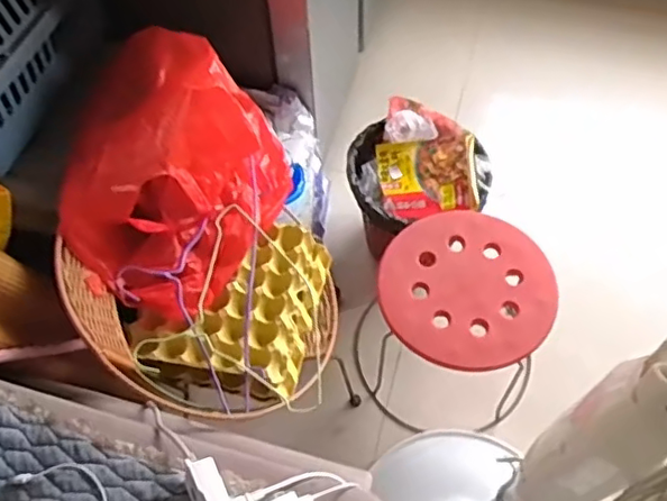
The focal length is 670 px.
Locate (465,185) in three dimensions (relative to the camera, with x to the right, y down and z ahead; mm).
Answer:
(268, -131, 1367)

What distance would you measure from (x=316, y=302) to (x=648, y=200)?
1334 millimetres

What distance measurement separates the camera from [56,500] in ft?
2.593

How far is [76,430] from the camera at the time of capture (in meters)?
0.823

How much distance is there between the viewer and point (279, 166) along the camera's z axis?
1.241 meters

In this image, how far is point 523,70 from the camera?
2173mm

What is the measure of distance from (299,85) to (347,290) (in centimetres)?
47.7

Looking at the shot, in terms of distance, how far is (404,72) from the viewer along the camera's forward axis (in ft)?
6.452

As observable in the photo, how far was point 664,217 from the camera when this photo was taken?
6.574 ft

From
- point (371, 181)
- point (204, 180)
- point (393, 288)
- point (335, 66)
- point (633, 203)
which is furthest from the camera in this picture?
point (633, 203)

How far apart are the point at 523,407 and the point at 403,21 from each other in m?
1.197

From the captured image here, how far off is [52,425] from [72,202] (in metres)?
0.353

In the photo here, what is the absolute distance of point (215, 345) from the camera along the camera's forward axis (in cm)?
107.4

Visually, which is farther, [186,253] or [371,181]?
[371,181]

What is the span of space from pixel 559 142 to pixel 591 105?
17.3 cm

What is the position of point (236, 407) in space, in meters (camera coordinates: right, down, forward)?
(-0.153, 0.247, 1.062)

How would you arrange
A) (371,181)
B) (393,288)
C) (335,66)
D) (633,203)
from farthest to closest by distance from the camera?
(633,203)
(335,66)
(371,181)
(393,288)

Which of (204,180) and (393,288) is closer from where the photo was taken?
(204,180)

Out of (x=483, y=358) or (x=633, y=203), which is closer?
(x=483, y=358)

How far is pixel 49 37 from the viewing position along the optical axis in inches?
45.36

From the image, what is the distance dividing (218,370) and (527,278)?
0.577m

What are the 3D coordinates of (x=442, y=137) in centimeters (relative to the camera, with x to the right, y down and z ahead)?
(23.1, -23.8, 141.8)

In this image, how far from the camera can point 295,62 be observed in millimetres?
1409
